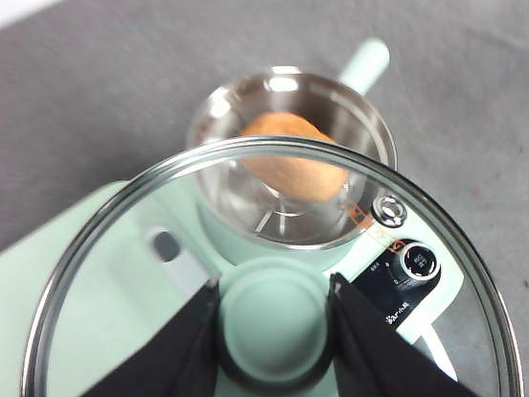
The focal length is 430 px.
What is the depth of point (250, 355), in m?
0.103
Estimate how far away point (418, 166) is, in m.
0.496
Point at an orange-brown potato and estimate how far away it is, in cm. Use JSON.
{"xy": [302, 178], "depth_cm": 32.3}
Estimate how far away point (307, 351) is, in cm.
10.3
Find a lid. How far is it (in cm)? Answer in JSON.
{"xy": [119, 276], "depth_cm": 32.6}
